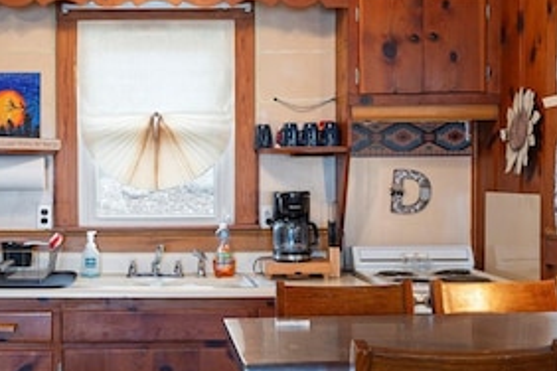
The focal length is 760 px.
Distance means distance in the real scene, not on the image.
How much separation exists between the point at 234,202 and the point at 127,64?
0.86 meters

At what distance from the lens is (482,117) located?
12.0ft

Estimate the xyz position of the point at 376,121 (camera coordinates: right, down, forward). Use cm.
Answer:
(45, -30, 370)

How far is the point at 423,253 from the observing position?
378 cm

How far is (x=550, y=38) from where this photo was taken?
3.21 meters

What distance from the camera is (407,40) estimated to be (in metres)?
3.57

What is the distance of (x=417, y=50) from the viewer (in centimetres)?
357

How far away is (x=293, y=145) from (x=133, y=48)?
0.92 meters

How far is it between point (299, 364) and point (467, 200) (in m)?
2.58

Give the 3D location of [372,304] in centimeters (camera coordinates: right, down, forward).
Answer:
(26, 34, 222)

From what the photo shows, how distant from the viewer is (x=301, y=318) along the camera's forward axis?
82.2 inches

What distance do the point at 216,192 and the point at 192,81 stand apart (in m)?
0.56

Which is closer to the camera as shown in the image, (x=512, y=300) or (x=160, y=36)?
(x=512, y=300)

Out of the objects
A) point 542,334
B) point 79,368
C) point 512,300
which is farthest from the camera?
point 79,368

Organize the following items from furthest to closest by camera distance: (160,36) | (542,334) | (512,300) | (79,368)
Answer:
(160,36) > (79,368) > (512,300) > (542,334)

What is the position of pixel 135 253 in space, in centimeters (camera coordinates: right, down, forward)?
(-70, 33, 367)

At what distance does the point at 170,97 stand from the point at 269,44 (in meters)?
0.55

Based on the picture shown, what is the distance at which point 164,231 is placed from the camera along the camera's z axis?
368 cm

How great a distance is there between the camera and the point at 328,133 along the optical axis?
364 centimetres

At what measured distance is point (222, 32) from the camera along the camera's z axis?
376cm

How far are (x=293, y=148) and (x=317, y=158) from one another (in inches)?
9.9

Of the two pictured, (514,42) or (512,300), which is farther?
(514,42)

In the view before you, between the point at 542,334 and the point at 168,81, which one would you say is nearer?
the point at 542,334
